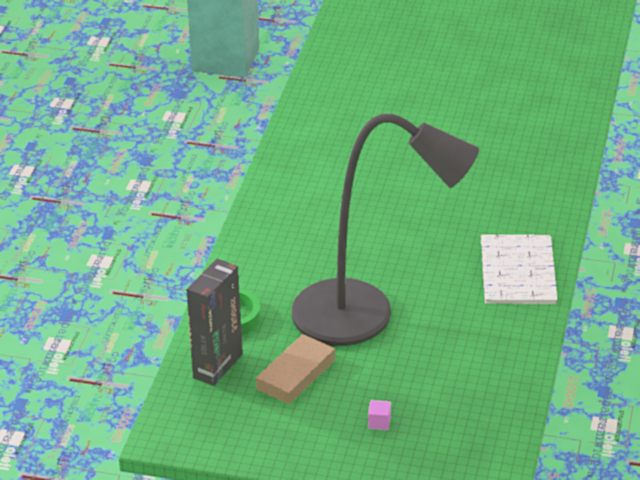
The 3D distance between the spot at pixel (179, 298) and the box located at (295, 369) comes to 1.63 m.
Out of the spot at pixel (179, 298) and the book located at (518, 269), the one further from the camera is the spot at pixel (179, 298).
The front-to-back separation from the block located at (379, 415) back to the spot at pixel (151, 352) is 1.54 m.
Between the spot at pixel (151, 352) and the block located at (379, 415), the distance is 1.61 m.
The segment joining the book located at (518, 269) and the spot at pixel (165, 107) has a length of 2.18 m.
